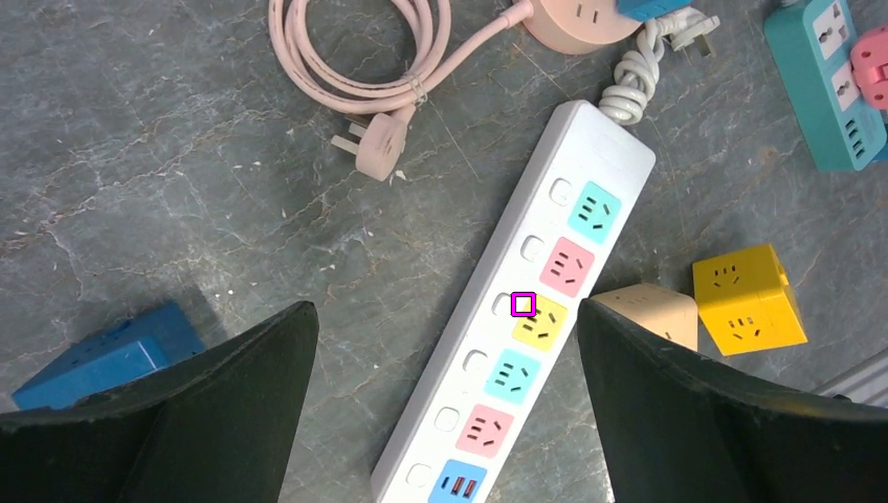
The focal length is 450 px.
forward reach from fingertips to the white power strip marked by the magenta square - 85mm
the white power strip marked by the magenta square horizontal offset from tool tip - 51mm right
